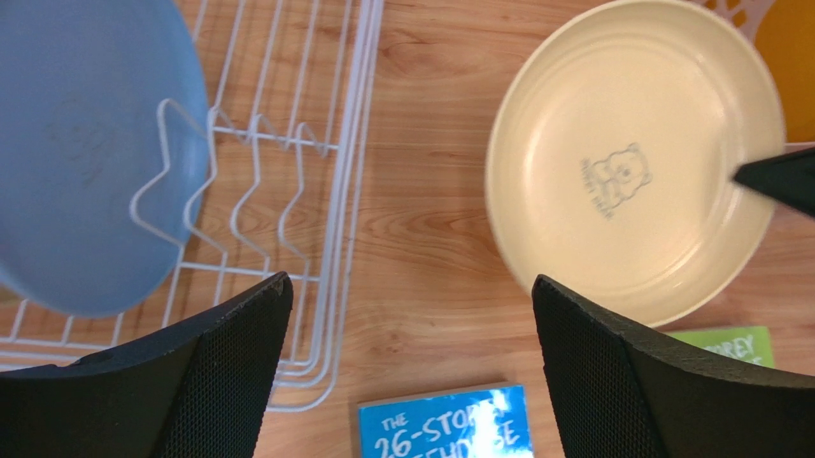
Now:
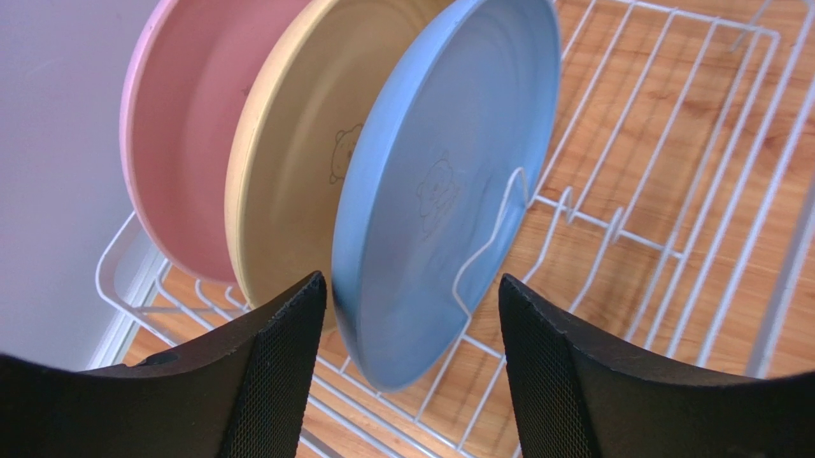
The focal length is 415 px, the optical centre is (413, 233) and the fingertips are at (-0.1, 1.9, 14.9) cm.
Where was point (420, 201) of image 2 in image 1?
[59, 144]
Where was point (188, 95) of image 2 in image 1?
out of view
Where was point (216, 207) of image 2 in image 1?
out of view
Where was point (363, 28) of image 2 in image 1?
out of view
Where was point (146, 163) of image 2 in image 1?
out of view
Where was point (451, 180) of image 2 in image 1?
[97, 121]
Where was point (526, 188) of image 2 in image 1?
[194, 120]
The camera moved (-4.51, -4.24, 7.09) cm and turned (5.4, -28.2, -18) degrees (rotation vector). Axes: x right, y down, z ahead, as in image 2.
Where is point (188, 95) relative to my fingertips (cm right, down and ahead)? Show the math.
Same point in image 1: out of view, so can't triangulate
Depth by eye ~ 20.4 cm
Right of the camera ~ -11.2 cm
Down from the camera ~ -6.9 cm
From the fingertips = (right, down, depth) - fingertips = (-11.2, -6.9, 20.4) - (-0.1, 1.9, 14.9) = (-11.1, -8.8, 5.5) cm
Between the fingers? no
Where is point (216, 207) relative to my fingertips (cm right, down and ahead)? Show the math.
Same point in image 1: out of view, so can't triangulate
Depth by eye ~ 23.9 cm
Right of the camera = (x - centre x) * depth / focal length = (216 - 413) * 23.9 / 415 = -11.3 cm
Down from the camera = (y - centre y) * depth / focal length = (207 - 233) * 23.9 / 415 = -1.5 cm
From the fingertips = (right, down, depth) - fingertips = (-11.3, -1.5, 23.9) - (-0.1, 1.9, 14.9) = (-11.2, -3.4, 9.0) cm
Between the fingers? no
